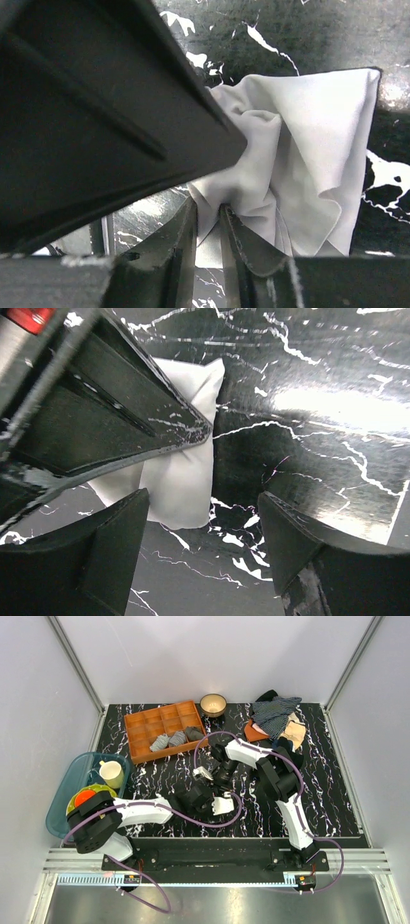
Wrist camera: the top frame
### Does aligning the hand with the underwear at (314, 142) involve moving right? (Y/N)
Y.

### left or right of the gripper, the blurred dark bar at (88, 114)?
Left.

